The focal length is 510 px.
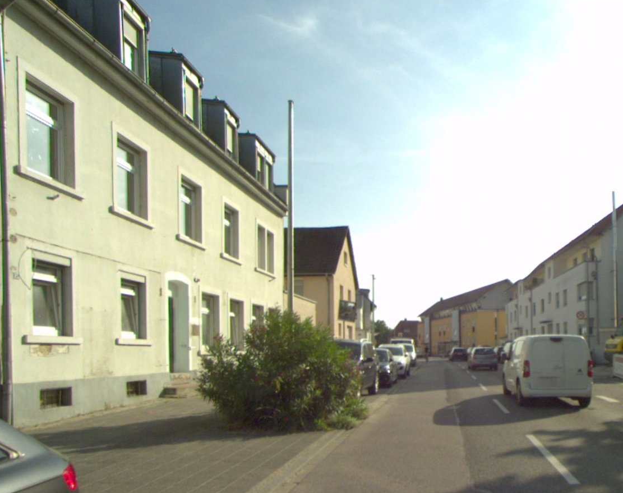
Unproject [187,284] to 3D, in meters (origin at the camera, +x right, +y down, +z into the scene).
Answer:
(-3.41, 1.20, 16.30)

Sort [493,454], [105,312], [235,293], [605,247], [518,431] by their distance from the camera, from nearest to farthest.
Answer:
[493,454]
[518,431]
[105,312]
[235,293]
[605,247]

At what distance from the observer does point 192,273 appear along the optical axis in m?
16.7

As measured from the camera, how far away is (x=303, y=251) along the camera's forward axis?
3695 cm

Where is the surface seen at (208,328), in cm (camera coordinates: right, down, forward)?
(-322, 278, 1801)

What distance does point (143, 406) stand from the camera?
13.7 m

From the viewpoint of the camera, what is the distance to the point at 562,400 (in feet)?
33.0

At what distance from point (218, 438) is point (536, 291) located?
158 ft

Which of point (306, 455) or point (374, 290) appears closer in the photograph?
point (306, 455)

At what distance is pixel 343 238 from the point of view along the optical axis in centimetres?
3726

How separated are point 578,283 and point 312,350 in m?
32.7

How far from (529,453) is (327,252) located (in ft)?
95.9

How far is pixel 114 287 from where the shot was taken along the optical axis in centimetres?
1322

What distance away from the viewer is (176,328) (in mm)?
16138

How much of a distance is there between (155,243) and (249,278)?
6.03 meters

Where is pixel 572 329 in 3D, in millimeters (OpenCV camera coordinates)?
(20805, 6137, 37089)

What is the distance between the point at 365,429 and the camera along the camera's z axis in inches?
389

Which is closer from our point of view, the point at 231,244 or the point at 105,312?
the point at 105,312

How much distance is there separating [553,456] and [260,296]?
1576 cm

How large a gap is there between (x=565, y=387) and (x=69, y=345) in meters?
10.4

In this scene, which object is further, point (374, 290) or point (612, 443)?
point (374, 290)

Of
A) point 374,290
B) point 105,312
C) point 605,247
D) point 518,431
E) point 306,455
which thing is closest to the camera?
point 306,455

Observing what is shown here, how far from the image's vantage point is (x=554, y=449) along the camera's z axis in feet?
24.1
